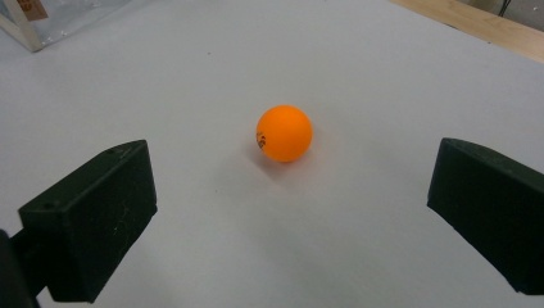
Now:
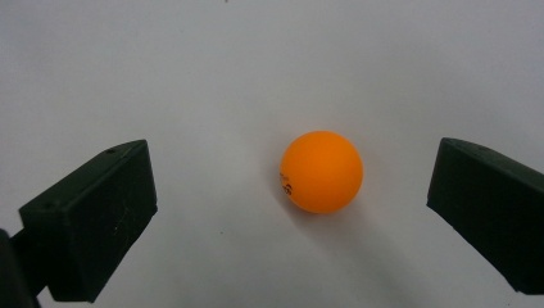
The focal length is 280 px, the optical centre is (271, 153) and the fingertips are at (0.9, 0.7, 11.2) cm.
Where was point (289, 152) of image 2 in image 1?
[262, 119]
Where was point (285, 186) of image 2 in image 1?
[260, 140]
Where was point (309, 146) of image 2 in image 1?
[275, 112]
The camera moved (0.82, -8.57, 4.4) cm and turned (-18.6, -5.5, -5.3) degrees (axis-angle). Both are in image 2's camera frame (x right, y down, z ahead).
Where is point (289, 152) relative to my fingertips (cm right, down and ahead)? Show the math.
Same point in image 1: (262, 119)
Lens distortion: small
Without the rotation = (262, 119) rotated by (18.6, 5.5, 5.3) degrees = (298, 20)
Disparity in y = 20 − 152 = -132 px
Pixels from centre = 20 − 153 = -133 px
Depth = (focal length × move down − pixels from centre × move ahead) ÷ disparity = (280 × (-8.57) − (-133) × 4.4) ÷ (-132) = (-2399.6 − (-585.2)) ÷ (-132) = -1814.4 ÷ (-132) = 13.7 cm
Right of the camera = (x − centre x) × depth ÷ focal length = (289 − 271) × 13.7 ÷ 280 = 0.9 cm
Down from the camera = (y − centre y) × depth ÷ focal length = (152 − 153) × 13.7 ÷ 280 = 0.0 cm
From the fingertips = (right, down, depth) − fingertips = (0.9, 0.0, 13.7) − (0.9, 0.7, 11.2) = (0.0, -0.7, 2.5) cm
Would closing now pinch that exact spot? no
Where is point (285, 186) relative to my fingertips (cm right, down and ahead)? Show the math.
Same point in image 1: (260, 140)
Lens distortion: small
Without the rotation = (260, 140) rotated by (18.6, 5.5, 5.3) degrees = (293, 44)
Disparity in y = 44 − 186 = -142 px
Pixels from centre = 44 − 153 = -109 px
Depth = (focal length × move down − pixels from centre × move ahead) ÷ disparity = (280 × (-8.57) − (-109) × 4.4) ÷ (-142) = (-2399.6 − (-479.6)) ÷ (-142) = -1920 ÷ (-142) = 13.5 cm
Right of the camera = (x − centre x) × depth ÷ focal length = (285 − 271) × 13.5 ÷ 280 = 0.7 cm
Down from the camera = (y − centre y) × depth ÷ focal length = (186 − 153) × 13.5 ÷ 280 = 1.6 cm
From the fingertips = (right, down, depth) − fingertips = (0.7, 1.6, 13.5) − (0.9, 0.7, 11.2) = (-0.2, 0.9, 2.3) cm
Would closing now pinch that exact spot? no
